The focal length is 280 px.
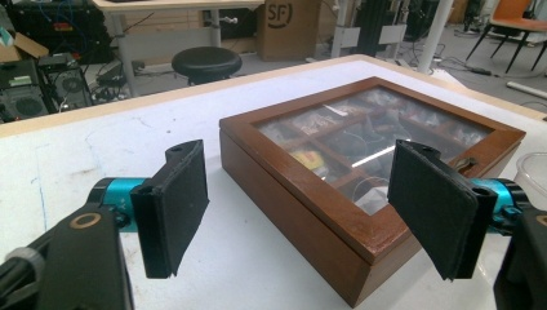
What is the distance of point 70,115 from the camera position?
1.328 ft

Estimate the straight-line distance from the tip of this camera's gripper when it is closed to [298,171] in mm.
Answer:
111

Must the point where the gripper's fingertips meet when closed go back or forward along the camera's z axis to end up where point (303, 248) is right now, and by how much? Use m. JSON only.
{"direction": "forward", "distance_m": 0.110}

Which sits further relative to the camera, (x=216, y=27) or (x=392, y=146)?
(x=216, y=27)

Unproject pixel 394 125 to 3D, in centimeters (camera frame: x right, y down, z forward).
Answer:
(13.5, -3.3, 31.3)

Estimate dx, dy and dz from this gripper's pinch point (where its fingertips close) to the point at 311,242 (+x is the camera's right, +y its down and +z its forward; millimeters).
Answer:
(19, 58, 97)

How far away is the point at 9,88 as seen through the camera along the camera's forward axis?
1122mm

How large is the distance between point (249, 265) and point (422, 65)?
237.6 centimetres

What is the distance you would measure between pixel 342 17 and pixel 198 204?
94.96 inches

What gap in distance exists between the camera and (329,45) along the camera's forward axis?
9.774ft

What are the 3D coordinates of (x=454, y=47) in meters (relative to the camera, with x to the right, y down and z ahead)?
(2.136, -1.272, 3.277)

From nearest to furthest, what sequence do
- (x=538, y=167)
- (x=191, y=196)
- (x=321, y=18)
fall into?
(x=191, y=196), (x=538, y=167), (x=321, y=18)

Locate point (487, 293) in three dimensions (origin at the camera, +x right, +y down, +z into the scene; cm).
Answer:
(16.1, 10.5, 21.0)

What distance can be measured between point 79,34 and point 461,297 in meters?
2.860

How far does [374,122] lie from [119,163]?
29.4 cm

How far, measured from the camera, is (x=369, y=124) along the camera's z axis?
31.3cm

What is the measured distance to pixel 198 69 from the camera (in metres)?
1.172

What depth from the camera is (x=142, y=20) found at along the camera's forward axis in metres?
2.048

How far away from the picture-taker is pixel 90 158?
0.322 metres

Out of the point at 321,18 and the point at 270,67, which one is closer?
the point at 270,67

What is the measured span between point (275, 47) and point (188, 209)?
266.4 centimetres

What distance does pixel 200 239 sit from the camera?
23.8cm

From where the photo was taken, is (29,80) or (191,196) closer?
(191,196)

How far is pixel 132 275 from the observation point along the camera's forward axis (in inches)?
8.20

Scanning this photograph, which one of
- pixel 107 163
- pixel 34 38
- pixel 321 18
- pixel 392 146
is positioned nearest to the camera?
pixel 392 146

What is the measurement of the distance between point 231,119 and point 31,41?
255.7 centimetres

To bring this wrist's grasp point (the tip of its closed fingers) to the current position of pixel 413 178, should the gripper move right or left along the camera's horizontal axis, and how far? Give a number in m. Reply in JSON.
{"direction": "right", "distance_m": 0.037}
